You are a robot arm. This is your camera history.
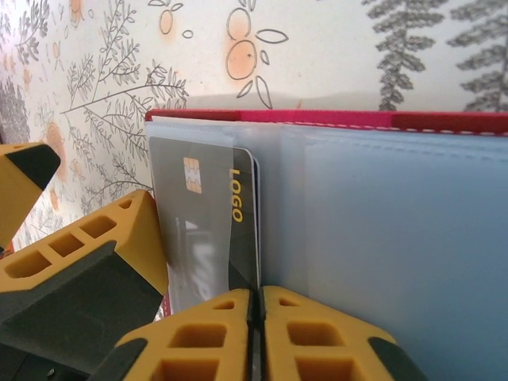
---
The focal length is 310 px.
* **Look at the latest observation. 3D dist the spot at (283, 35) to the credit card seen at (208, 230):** 6.4 cm.
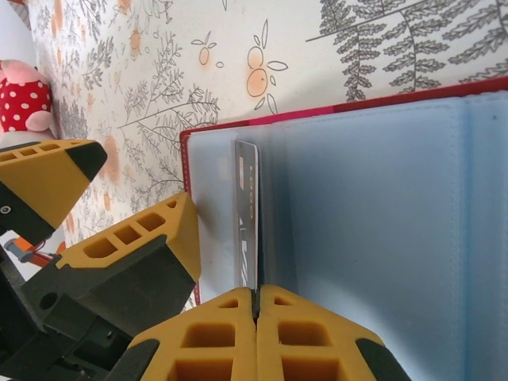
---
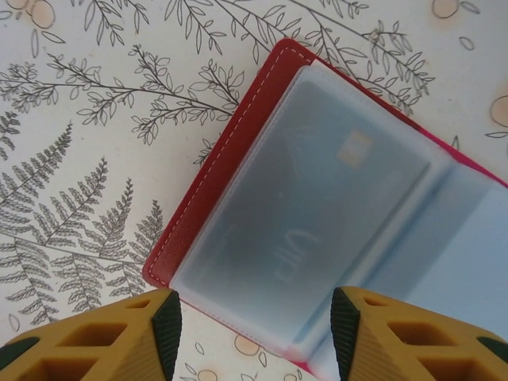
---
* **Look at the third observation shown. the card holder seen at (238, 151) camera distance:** 11.3 cm.
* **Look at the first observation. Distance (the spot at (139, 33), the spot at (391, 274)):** 12.9 cm.
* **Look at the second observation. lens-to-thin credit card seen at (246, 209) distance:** 12.1 cm.
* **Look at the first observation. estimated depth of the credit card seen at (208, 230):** 10.7 cm.
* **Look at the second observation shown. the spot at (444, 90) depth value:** 7.7 cm.
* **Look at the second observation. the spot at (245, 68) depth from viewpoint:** 13.3 cm.
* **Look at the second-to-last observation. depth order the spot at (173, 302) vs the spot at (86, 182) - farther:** The spot at (86, 182).
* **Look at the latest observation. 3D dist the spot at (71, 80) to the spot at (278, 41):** 7.8 cm.
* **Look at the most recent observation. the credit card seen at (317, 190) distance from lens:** 11.1 cm.
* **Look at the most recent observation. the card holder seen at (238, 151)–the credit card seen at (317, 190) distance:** 3.2 cm.
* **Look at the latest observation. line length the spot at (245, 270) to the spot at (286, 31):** 8.8 cm.
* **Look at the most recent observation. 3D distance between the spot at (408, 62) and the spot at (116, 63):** 10.6 cm.
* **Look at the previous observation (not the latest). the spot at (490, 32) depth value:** 6.9 cm.
